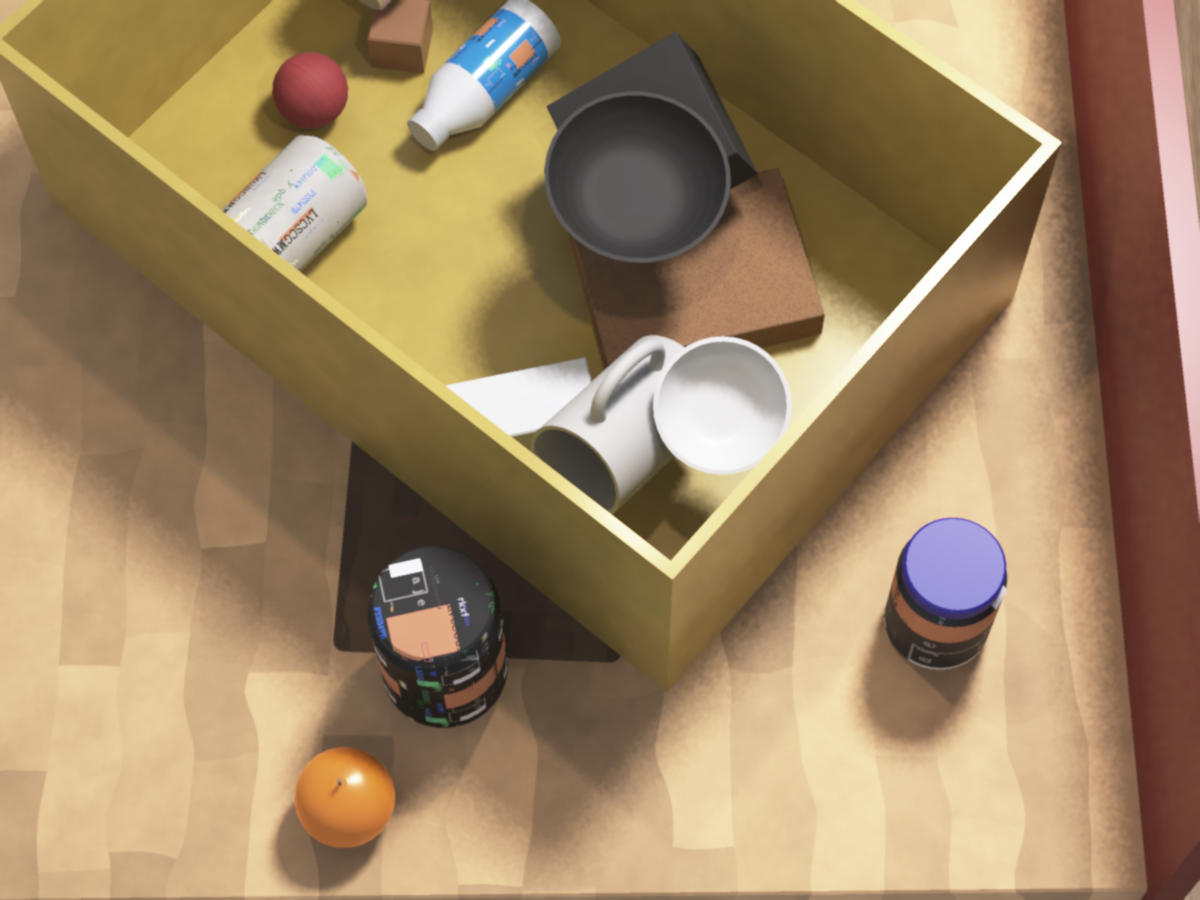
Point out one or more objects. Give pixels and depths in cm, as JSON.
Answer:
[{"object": "bottle", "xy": [485, 72], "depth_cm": 191.3}, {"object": "ball", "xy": [310, 90], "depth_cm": 190.6}]

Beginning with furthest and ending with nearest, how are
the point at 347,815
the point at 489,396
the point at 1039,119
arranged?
the point at 1039,119, the point at 489,396, the point at 347,815

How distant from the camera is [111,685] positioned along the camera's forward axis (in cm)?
178.1

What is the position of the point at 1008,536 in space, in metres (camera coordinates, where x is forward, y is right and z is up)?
(1.819, 0.288, -0.061)

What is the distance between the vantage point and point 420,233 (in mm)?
1917

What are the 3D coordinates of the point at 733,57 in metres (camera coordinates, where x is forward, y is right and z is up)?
(1.901, 0.098, 0.289)

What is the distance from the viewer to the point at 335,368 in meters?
1.739

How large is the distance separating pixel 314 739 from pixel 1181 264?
2.158 ft

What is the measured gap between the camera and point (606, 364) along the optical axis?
1.851 metres

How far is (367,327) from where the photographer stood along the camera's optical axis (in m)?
1.644

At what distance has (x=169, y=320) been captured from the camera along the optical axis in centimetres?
189.3

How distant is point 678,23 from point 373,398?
401 mm

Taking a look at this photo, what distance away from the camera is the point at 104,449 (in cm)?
185.2

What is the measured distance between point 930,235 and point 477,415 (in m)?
0.445

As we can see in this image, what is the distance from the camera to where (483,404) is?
5.968 ft

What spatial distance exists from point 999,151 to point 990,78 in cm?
24.6

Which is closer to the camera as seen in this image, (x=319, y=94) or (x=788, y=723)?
(x=788, y=723)

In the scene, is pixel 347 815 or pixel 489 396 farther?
pixel 489 396
